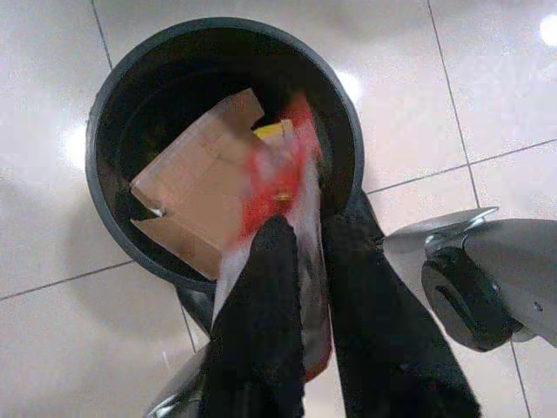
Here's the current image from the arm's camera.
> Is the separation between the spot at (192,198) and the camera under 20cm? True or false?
false
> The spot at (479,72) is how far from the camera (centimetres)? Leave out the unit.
66.1
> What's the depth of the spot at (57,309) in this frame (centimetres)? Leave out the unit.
52.3
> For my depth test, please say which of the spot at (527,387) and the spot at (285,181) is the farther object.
spot at (527,387)
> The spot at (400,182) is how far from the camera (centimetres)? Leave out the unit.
62.7
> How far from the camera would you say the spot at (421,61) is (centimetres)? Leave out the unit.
63.8
